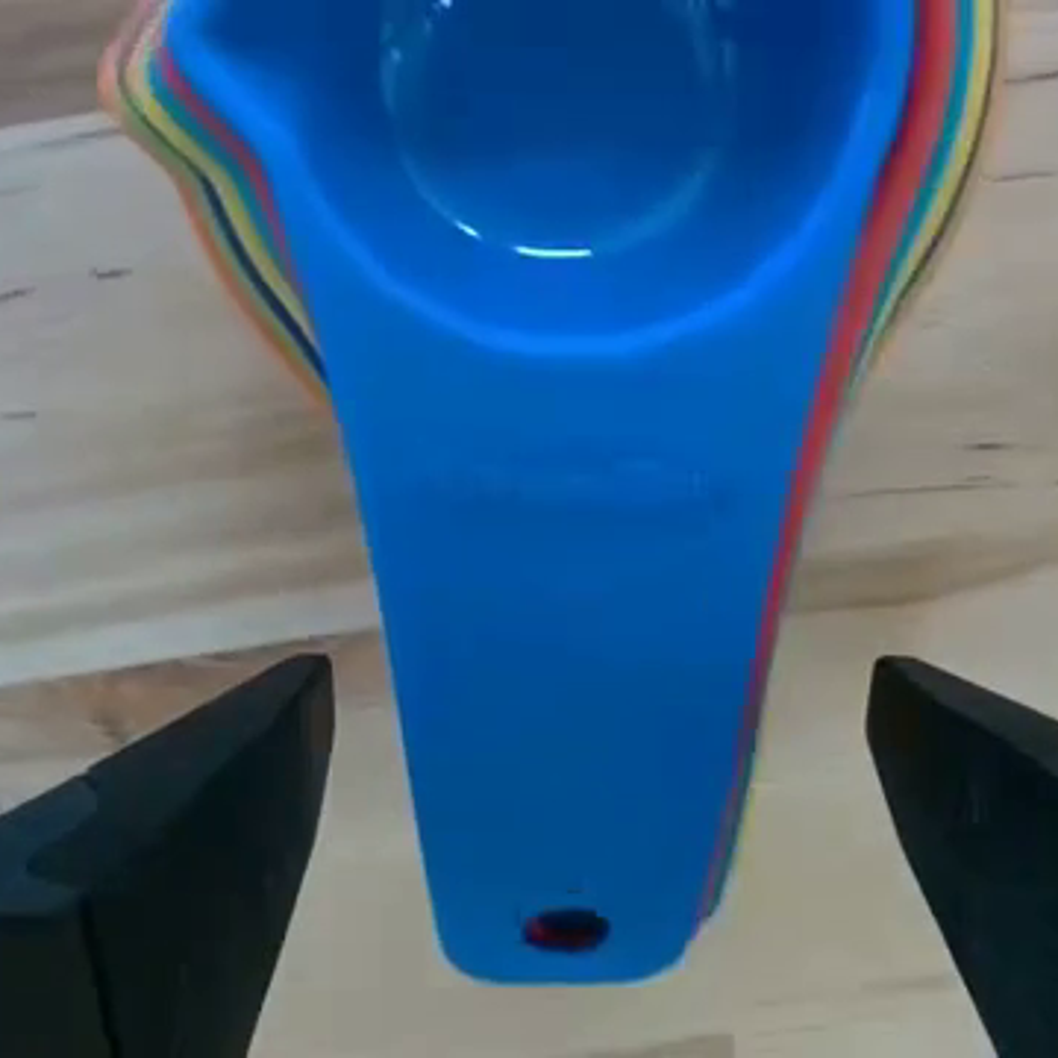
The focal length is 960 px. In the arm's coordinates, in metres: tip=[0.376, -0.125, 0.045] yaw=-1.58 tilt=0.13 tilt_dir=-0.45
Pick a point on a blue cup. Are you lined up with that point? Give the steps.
Blue cup: pixel (551, 351)
Where the gripper would land: (614, 702)
Gap right in the picture ≈ -0.008 m
Gap up in the picture ≈ 0.041 m
Picture right, in the arm's axes = (cos(yaw), sin(yaw)) = (cos(-1.58), sin(-1.58)) = (-0.009, -1.000)
Picture up, in the arm's axes = (-sin(yaw), cos(yaw)) = (1.000, -0.009)
Move = gap right · picture right + gap up · picture up = -0.008 · (-0.009, -1.000) + 0.041 · (1.000, -0.009) = (0.041, 0.008) m
Target = tip + move = (0.376, -0.125) + (0.041, 0.008) = (0.417, -0.117) m
Distance to move = √(0.041² + 0.008²) = 0.042 m
Lined up (within 0.02 m)? 0.042 ≥ 0.02, so no
